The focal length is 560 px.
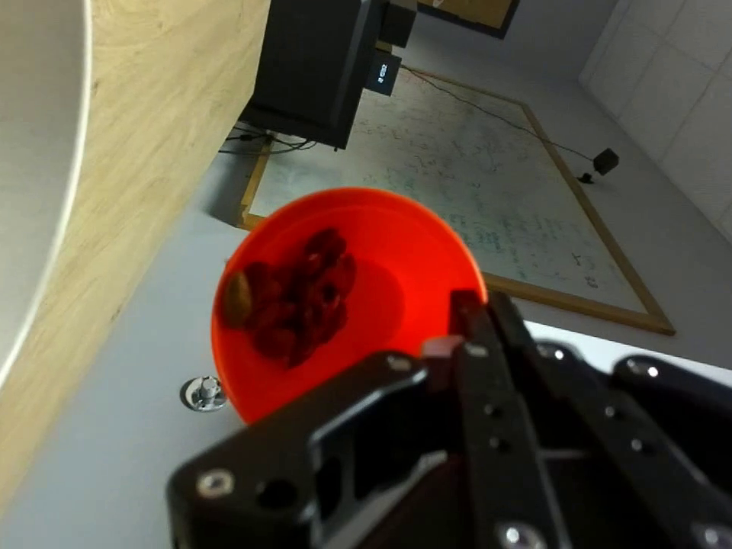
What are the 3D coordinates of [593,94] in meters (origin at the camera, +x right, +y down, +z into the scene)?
(1.141, -0.902, 2.804)

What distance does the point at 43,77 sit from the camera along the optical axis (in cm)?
14.1

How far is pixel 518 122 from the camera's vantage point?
7.357ft

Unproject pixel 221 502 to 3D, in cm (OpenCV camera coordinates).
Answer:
(-2.1, 3.3, 8.2)

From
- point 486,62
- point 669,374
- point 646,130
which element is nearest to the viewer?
point 669,374

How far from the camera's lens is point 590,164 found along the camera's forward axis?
2.077 metres

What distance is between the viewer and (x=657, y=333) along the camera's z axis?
133.6 centimetres

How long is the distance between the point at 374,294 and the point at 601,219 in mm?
1673

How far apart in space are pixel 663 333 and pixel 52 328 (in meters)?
1.344

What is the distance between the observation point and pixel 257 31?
0.947m

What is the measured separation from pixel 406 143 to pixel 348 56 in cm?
59.8

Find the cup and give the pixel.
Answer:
(409, 244)

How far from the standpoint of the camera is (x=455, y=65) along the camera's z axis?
2639mm

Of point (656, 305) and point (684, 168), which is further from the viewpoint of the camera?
point (684, 168)

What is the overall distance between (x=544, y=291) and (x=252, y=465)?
4.341 ft

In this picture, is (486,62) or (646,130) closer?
(646,130)

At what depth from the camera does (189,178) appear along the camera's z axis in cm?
68.2

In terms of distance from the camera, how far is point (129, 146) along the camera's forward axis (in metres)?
0.423
